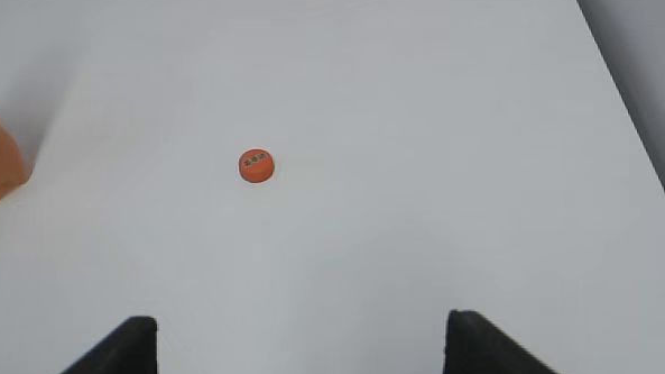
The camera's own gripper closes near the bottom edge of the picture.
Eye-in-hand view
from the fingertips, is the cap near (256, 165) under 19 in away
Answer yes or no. Yes
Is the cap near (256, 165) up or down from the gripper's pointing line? Down
